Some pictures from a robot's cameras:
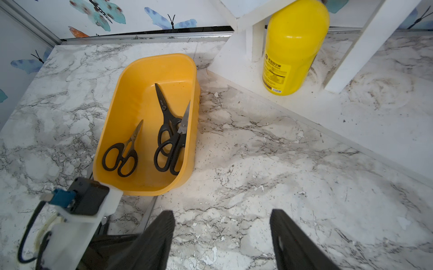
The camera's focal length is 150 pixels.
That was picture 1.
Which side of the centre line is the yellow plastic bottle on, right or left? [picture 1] Right
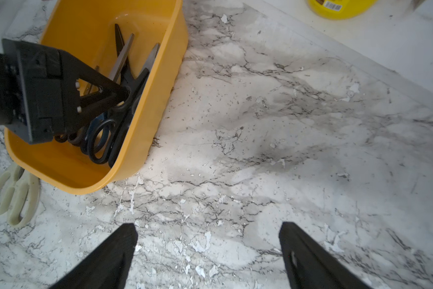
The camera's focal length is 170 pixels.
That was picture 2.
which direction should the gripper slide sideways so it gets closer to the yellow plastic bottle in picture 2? Right
